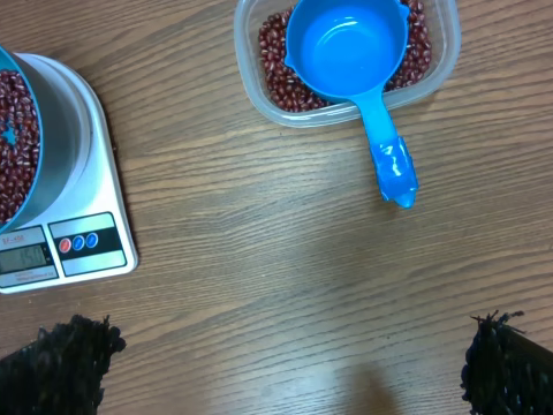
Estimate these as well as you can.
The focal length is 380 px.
What translation of the gripper, in its own frame, lands the fingertips on the small blue scoop? Roughly is fine. Say it as you would aloud.
right: four centimetres, then up: seven centimetres, then forward: twenty-seven centimetres
does the display fall within 59 centimetres of gripper tips
yes
How far forward until the jaws are level with the bowl at [442, 46]? Roughly is fine. Say it as you would aloud.
twenty-two centimetres
By how much, and which way, is the bowl at [442, 46] off to the side of the gripper? Roughly is fine. Say it as you would aloud.
right: eleven centimetres
